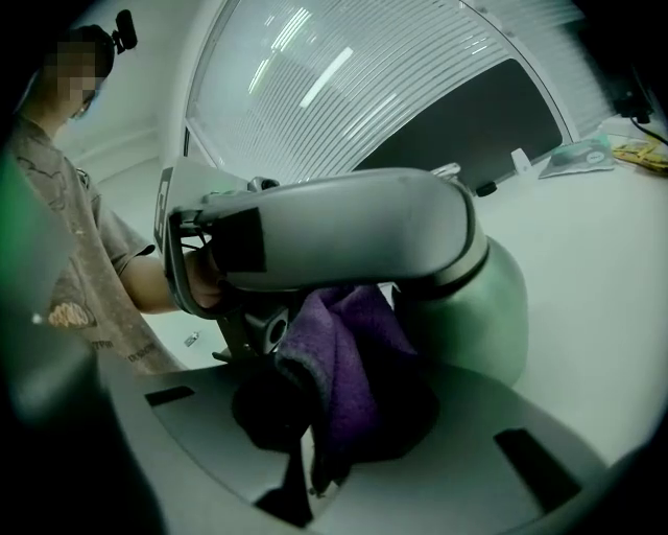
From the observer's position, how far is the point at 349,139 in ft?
1.410

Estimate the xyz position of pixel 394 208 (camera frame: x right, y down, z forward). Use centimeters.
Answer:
(1.5, -1.5, 3.9)

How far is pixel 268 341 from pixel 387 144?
0.488 meters

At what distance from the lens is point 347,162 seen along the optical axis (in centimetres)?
47.7

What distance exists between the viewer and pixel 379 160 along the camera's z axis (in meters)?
0.386

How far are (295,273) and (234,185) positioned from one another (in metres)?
0.116

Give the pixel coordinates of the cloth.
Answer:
(351,355)

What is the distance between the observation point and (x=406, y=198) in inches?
1.48

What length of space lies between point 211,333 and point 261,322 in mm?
1751

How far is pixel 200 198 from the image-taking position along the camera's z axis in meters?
0.088

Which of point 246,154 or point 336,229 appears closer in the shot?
point 336,229

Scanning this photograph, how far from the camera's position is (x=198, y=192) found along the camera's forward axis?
8.6 cm

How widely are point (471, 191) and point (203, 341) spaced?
206.4 cm

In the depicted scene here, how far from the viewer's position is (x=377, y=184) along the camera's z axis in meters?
0.039

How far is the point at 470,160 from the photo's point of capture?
0.279 meters

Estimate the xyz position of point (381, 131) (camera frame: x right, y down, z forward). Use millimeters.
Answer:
(128, -397, 376)

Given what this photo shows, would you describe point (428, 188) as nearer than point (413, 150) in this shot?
Yes

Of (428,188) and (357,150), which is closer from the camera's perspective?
(428,188)
